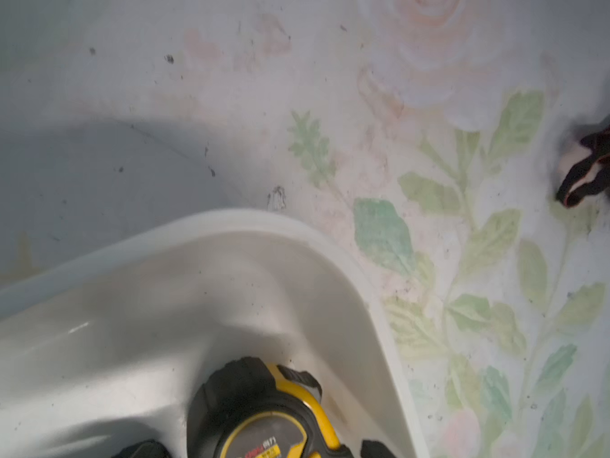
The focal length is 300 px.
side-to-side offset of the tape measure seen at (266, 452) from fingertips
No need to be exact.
From here, 2 mm to the right.
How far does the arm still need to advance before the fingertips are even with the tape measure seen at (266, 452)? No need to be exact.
Close to 15 mm.
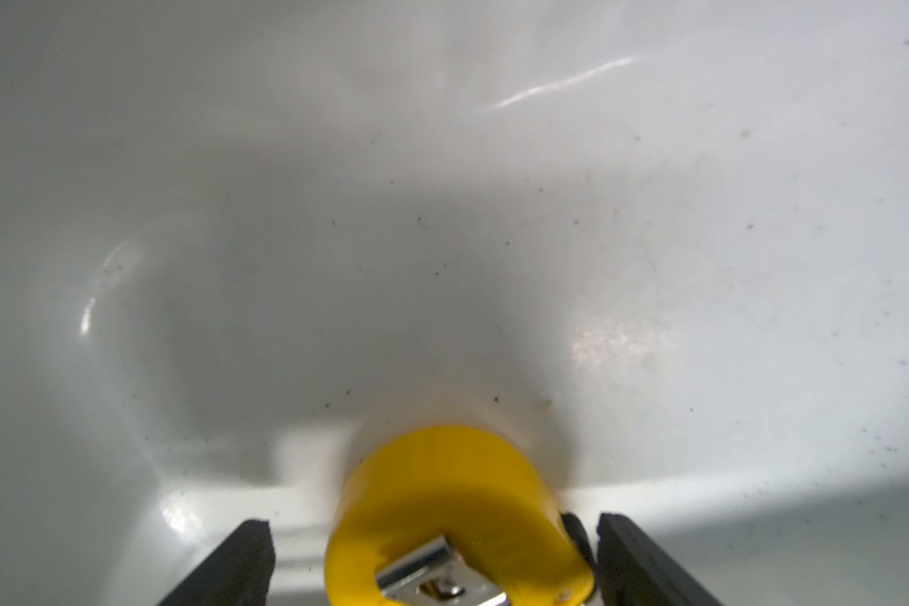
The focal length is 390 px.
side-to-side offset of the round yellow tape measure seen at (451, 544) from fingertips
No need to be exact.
From here, 4 mm to the right.
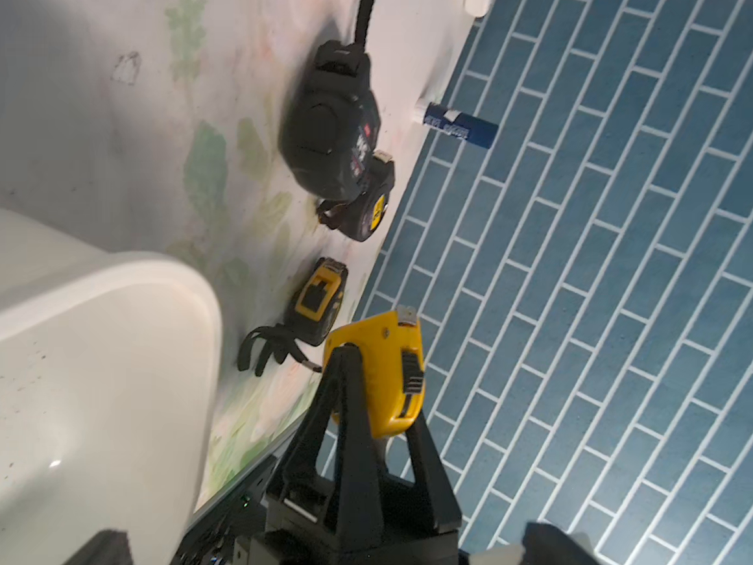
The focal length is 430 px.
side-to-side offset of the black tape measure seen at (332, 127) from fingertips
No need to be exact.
From here, 5 mm to the right.
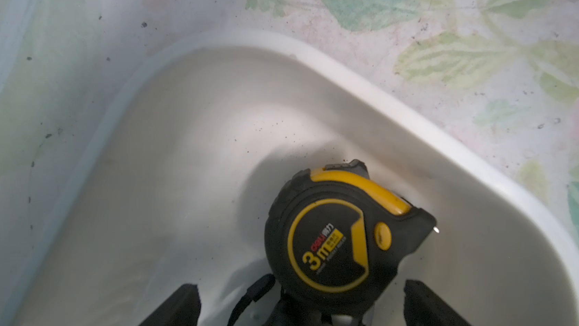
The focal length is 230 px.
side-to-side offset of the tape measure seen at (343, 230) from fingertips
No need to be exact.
From here, 17 mm to the right.
